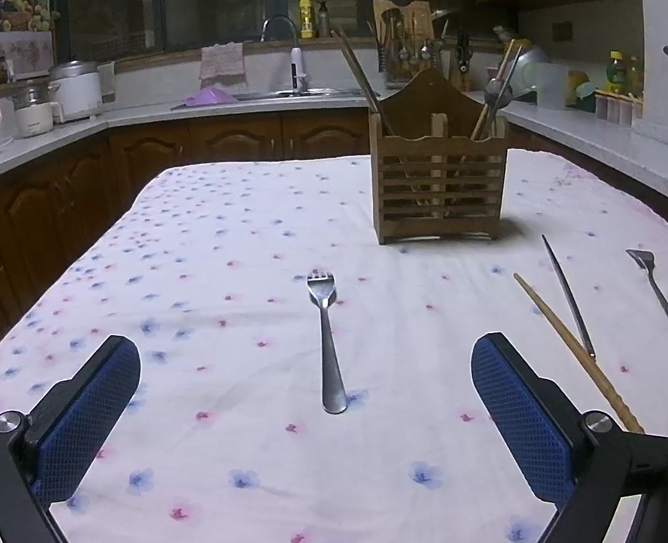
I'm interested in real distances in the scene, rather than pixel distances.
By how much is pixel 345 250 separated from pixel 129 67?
1.957 m

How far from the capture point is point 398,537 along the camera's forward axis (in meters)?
0.161

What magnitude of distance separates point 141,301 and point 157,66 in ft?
6.188

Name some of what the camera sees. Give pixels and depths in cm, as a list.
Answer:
- wooden chopstick (587, 361): 24.9 cm
- steel fork (326, 339): 29.8 cm
- wooden slatted utensil holder (438, 185): 41.0 cm
- metal chopstick (569, 306): 31.4 cm
- white floral cloth (217, 250): 42.6 cm

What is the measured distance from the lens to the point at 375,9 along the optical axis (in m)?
1.597

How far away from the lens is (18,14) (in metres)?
1.281

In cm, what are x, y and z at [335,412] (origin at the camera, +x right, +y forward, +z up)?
(0.2, 23.4, -8.5)

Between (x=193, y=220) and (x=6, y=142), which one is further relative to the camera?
(x=6, y=142)

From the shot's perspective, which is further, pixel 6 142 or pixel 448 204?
pixel 6 142

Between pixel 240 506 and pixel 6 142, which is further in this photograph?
pixel 6 142

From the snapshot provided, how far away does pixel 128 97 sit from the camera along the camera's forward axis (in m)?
1.775

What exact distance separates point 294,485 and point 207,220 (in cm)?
38.4

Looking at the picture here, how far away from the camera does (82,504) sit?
15.9 cm

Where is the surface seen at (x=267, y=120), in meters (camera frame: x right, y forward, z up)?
(-0.236, 1.361, 0.538)

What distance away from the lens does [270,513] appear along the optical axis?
173 millimetres

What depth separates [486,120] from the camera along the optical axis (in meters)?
0.419

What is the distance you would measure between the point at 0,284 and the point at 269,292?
0.959m

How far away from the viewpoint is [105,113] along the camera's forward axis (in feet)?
5.394
